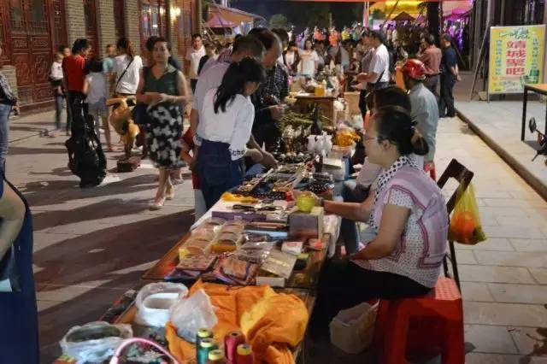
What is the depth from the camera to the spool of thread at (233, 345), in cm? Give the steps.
Edge pixels: (234, 331), (234, 363)
Physical size across the line of sight ≈ 10.7 cm
Apparent size = 363 - 331 = 32 px
Focal length ≈ 590 px
Depth = focal length × physical size / apparent size = 590 × 10.7 / 32 = 197.3 cm
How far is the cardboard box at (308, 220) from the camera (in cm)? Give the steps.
Edge pixels: (288, 222), (323, 222)
Physical size across the line of sight ≈ 19.2 cm
Apparent size = 323 - 288 = 35 px
Depth = focal length × physical size / apparent size = 590 × 19.2 / 35 = 323.7 cm
